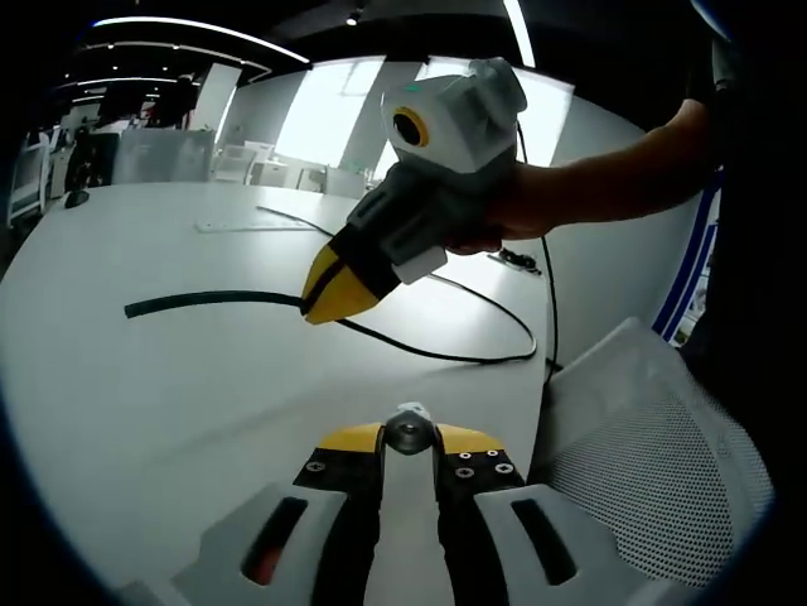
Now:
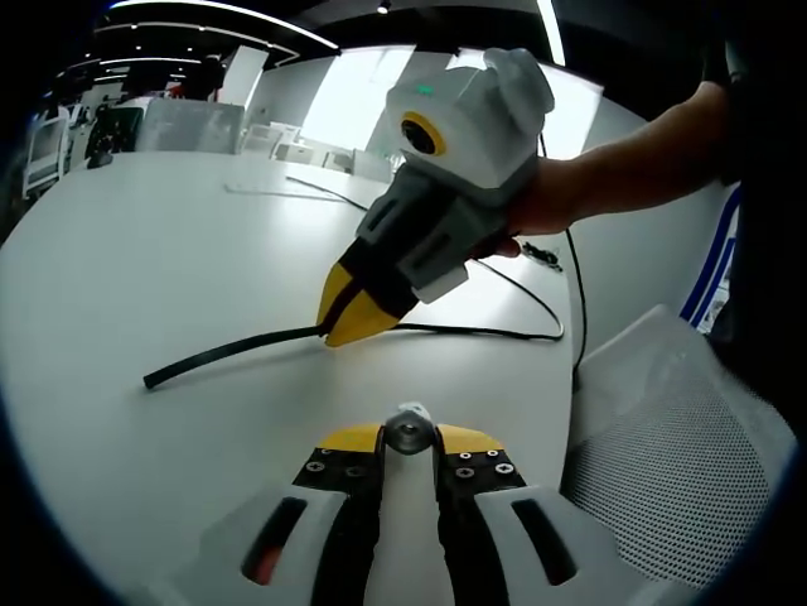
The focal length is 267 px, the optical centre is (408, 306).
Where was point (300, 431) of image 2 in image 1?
[279, 474]
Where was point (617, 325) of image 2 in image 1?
[600, 321]
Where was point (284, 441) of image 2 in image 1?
[266, 484]
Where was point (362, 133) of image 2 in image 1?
[335, 149]
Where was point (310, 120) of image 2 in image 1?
[284, 137]
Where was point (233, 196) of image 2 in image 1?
[206, 235]
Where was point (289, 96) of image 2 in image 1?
[262, 113]
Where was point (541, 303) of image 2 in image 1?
[515, 318]
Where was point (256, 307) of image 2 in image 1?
[232, 361]
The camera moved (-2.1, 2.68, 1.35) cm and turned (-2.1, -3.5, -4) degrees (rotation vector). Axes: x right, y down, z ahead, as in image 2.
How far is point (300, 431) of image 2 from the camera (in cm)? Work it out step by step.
Same point in image 1: (279, 474)
Lens distortion: too large to triangulate
Estimated depth ≈ 11.3 cm
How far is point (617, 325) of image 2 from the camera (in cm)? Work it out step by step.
Same point in image 1: (600, 321)
Lens distortion: too large to triangulate
Estimated depth ≈ 188.7 cm
